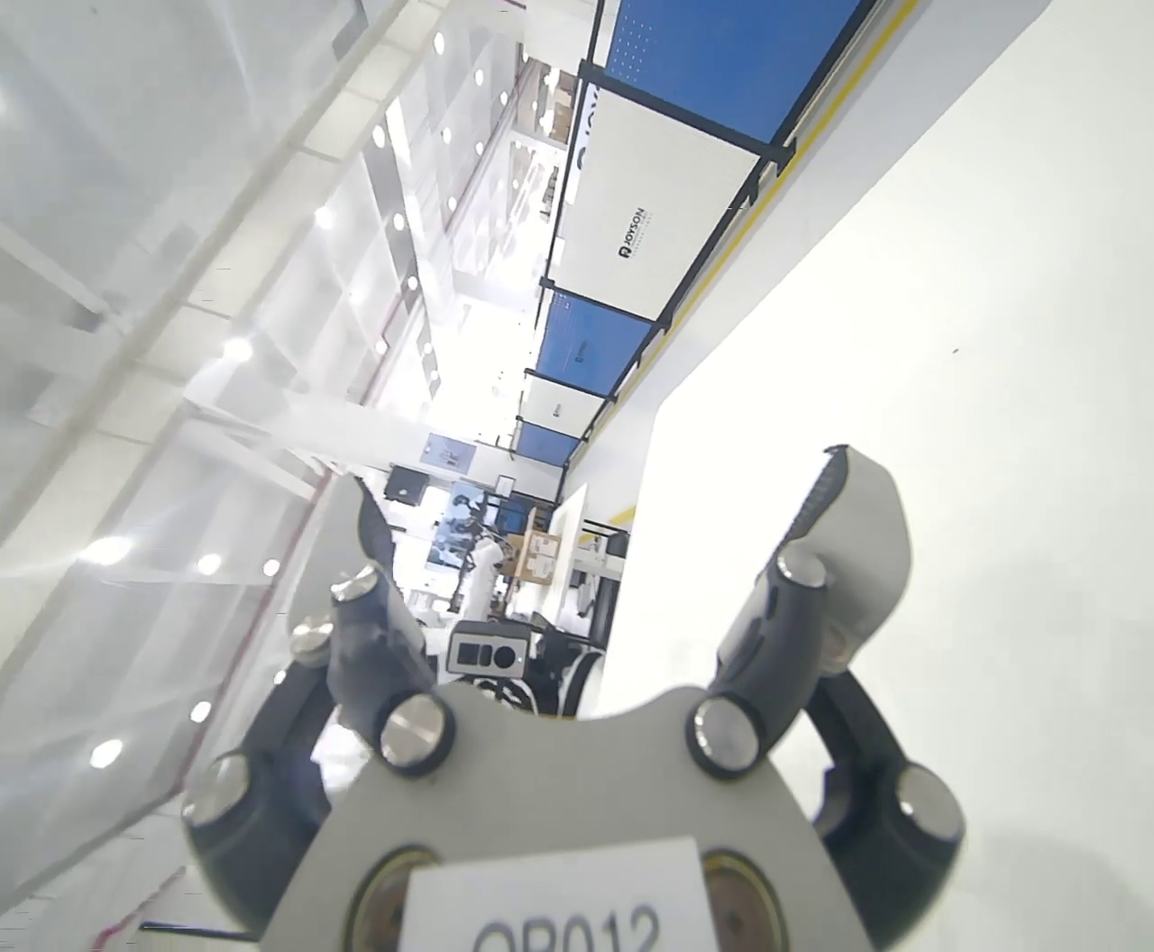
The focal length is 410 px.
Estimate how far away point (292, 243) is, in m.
3.12
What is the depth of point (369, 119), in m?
3.43
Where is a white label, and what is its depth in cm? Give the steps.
Position in the image: (638, 897)
Edge pixels: (407, 894), (706, 894)
Size in the image = 706 - 407 = 299 px
Physical size ~ 3.5 cm
Distance = focal length * physical size / size in the image = 410 * 3.5 / 299 = 4.8 cm
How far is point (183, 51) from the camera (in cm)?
247.3
